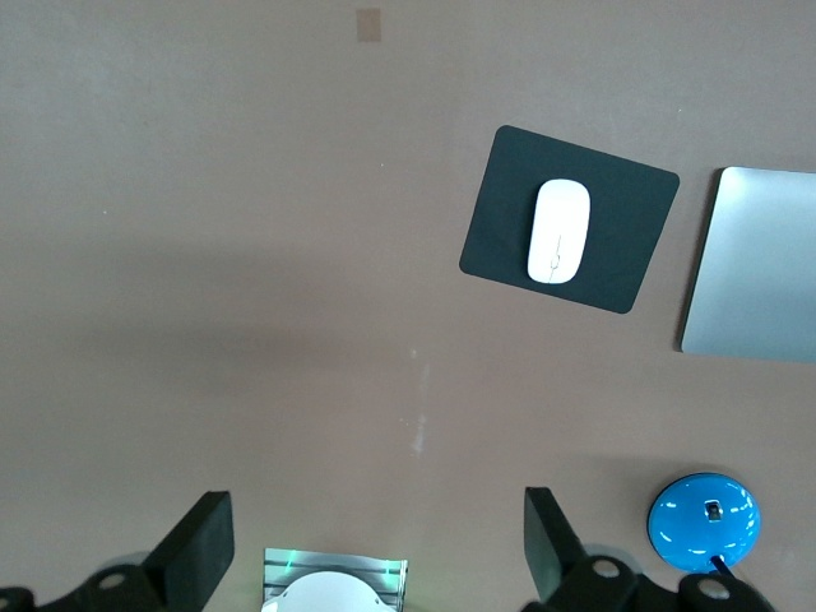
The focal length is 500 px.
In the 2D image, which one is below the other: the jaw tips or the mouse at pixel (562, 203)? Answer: The jaw tips
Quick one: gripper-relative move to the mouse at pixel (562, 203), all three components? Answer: Right: 169 mm / up: 144 mm / forward: 370 mm
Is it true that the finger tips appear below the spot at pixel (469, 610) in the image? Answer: No
